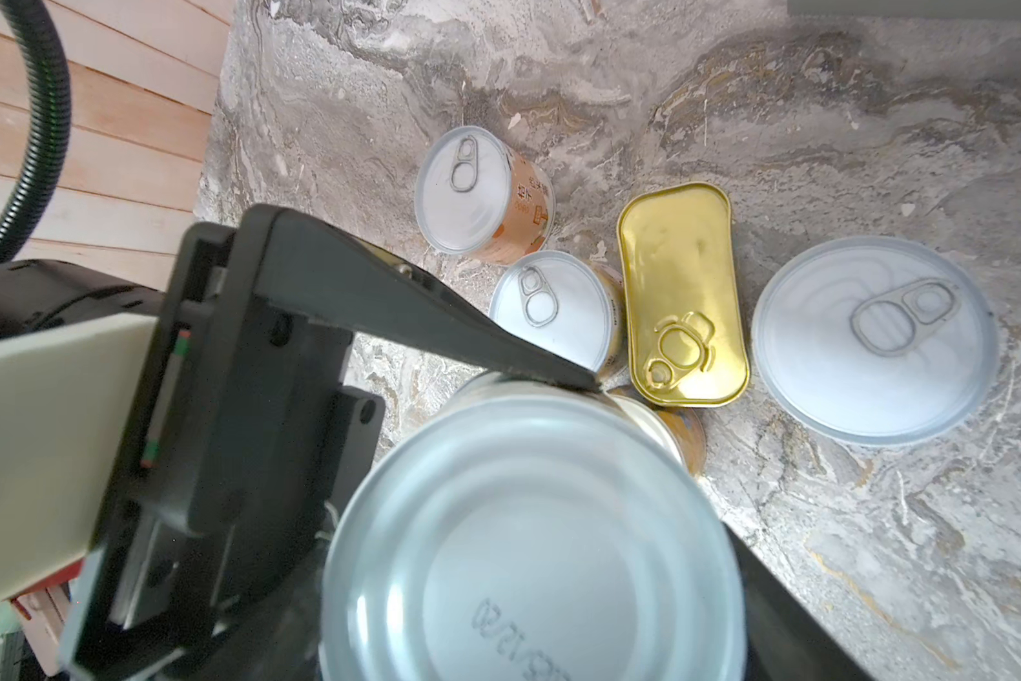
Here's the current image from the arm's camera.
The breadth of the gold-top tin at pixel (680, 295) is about 5 centimetres.
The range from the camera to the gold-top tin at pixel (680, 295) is 21 centimetres.
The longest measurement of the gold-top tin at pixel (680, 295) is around 10 centimetres.
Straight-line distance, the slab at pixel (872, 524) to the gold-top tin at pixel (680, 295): 14 centimetres.
